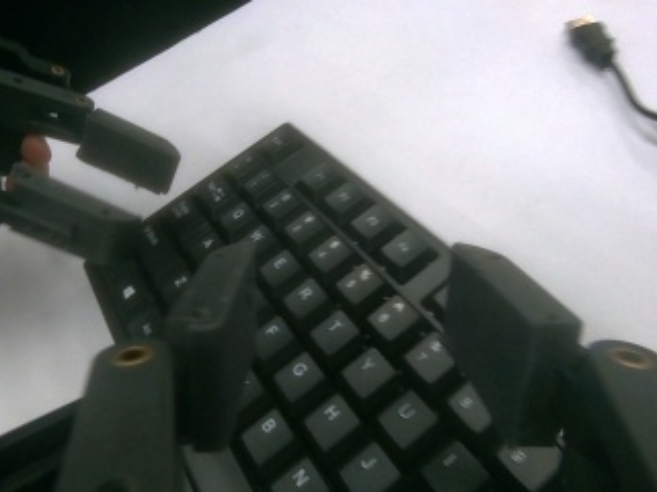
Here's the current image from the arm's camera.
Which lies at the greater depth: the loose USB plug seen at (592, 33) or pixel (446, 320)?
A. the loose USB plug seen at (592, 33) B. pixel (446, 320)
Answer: A
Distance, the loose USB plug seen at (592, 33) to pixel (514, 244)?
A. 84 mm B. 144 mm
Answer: B
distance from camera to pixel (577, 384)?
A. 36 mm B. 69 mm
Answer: B
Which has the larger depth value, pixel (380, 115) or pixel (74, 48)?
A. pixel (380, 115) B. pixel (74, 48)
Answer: B
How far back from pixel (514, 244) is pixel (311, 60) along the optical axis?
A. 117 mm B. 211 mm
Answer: A
